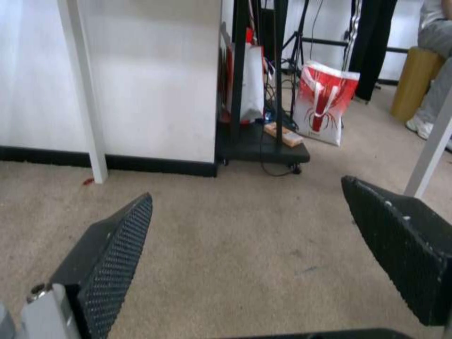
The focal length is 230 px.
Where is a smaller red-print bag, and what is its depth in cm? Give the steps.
Position in the image: (325, 104)
Endpoints: (296, 95), (346, 109)
Apparent span = sqrt((346 - 296)^2 + (109 - 95)^2) = 52 px
True span: about 27.1 cm
Depth = focal length * true span / apparent span = 230 * 27.1 / 52 = 119.9 cm
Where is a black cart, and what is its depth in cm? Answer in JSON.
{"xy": [259, 141], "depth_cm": 105.6}
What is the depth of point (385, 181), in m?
1.070
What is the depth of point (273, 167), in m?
1.053
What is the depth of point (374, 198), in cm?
9.4
